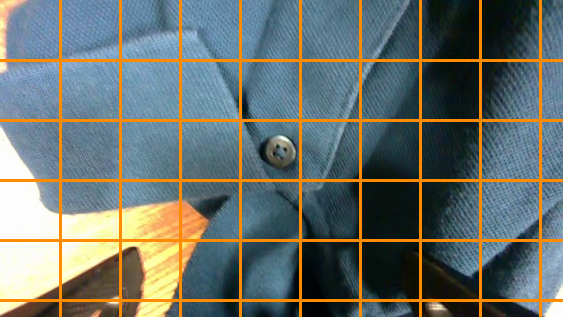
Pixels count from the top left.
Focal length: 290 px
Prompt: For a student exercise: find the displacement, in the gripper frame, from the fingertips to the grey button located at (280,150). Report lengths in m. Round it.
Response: Right by 0.00 m, up by 0.03 m and forward by 0.02 m.

